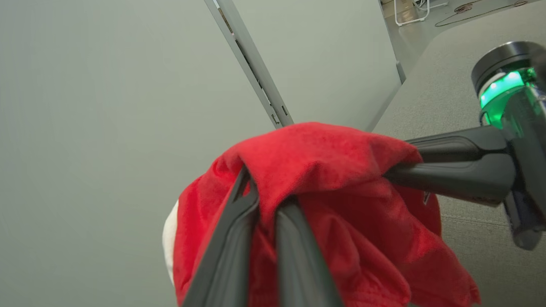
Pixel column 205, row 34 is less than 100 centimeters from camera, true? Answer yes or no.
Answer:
Yes
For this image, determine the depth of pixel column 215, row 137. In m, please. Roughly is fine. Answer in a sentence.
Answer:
The distance from the camera to pixel column 215, row 137 is 0.64 meters.
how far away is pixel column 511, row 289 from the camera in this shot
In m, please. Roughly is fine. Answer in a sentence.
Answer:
The camera is separated from pixel column 511, row 289 by 0.38 meters.
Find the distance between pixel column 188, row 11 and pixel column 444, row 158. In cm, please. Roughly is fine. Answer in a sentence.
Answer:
A string stretched from pixel column 188, row 11 to pixel column 444, row 158 would measure 64 centimeters.
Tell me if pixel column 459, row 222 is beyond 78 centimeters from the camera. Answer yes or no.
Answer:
No
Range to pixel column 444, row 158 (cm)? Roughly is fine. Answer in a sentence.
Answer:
From where the picture was taken, pixel column 444, row 158 is about 15 centimeters away.
